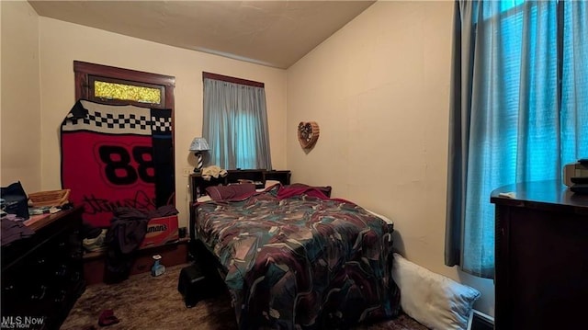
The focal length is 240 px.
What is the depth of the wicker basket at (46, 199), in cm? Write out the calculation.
Opposite edges: (28, 200), (68, 197)
Physical size: about 33.8 cm
Size in the image = sqrt((68 - 28)^2 + (200 - 197)^2) = 40 px
Distance = focal length * physical size / size in the image = 240 * 33.8 / 40 = 202.8 cm
